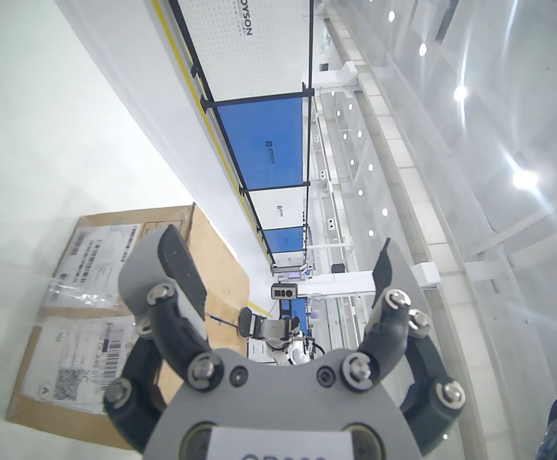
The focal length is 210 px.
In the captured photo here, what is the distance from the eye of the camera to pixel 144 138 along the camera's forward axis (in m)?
0.398

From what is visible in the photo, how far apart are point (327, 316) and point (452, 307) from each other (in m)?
3.350

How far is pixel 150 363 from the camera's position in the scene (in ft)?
0.237

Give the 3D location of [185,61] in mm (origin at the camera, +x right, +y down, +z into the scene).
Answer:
(-896, -1540, 1810)

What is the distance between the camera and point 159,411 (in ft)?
0.207

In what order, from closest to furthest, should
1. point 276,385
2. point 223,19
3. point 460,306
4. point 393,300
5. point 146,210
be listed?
point 276,385
point 393,300
point 146,210
point 223,19
point 460,306

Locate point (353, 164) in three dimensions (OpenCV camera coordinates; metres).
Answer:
(2.358, -2.220, 7.003)

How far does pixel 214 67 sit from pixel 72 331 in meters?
2.381

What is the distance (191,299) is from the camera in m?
0.088

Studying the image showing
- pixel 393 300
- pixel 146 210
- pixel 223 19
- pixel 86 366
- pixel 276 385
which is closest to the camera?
pixel 276 385

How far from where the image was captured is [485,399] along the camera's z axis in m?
3.570

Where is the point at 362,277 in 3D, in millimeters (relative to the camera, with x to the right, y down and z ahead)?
(1916, 1138, 5005)

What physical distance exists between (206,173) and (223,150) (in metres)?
0.653

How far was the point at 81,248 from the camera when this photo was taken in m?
0.247

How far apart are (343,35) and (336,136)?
2979 mm

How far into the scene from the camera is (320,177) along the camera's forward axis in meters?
6.542

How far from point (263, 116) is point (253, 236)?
2.244 m

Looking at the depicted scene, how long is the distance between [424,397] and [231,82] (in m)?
2.518

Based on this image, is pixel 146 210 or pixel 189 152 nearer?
pixel 146 210

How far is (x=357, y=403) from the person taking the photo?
54 mm

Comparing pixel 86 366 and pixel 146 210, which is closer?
pixel 86 366

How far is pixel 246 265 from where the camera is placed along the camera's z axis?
3.355m

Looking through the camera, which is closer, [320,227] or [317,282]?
[317,282]
